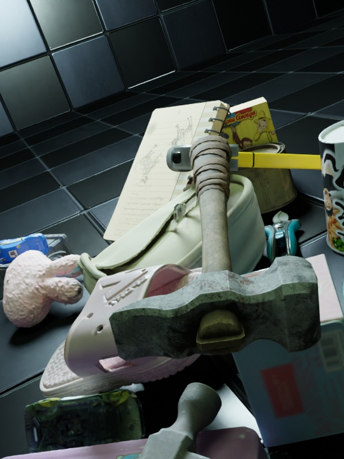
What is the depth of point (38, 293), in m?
0.693
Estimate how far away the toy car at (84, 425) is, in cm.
46.2
